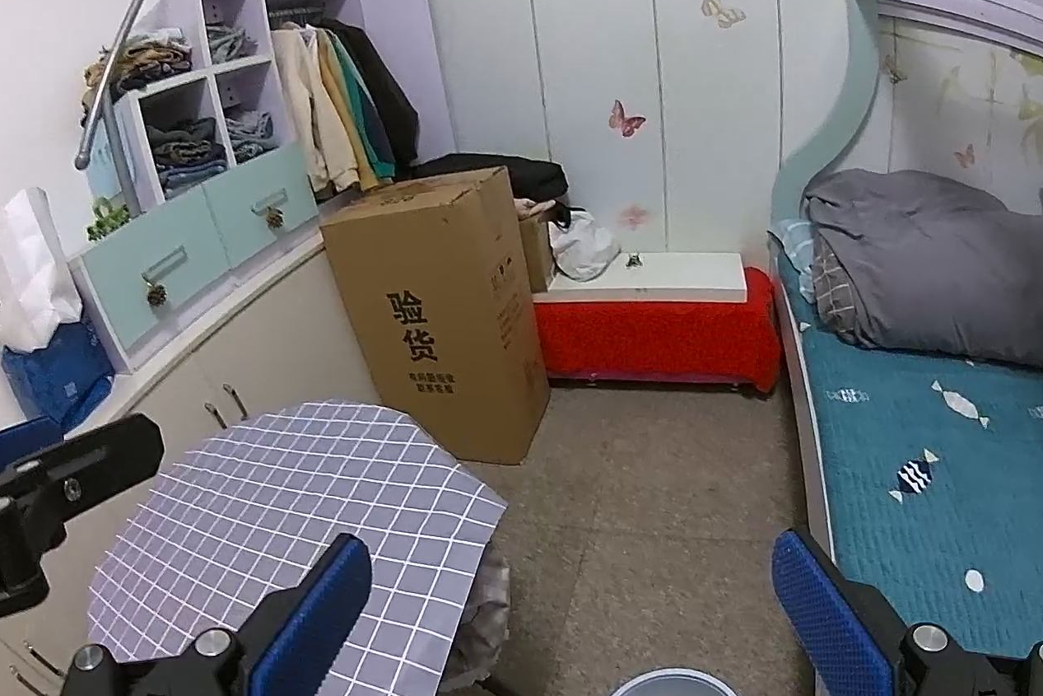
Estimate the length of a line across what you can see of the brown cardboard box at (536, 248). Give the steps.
Actual span ≈ 23.7 cm
Edge pixels: (532, 219), (544, 291)
Span in the image = √((544 − 532)² + (291 − 219)²) = 73 px
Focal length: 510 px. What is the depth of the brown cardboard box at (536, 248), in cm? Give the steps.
Depth = focal length × actual span ÷ span in the image = 510 × 23.7 ÷ 73 = 165.6 cm
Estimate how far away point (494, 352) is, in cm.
135.4
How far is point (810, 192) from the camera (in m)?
1.432
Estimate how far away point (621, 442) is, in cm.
159.4
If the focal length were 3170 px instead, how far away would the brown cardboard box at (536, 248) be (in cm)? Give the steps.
Depth = focal length × actual span ÷ span in the image = 3170 × 23.7 ÷ 73 = 1029.2 cm
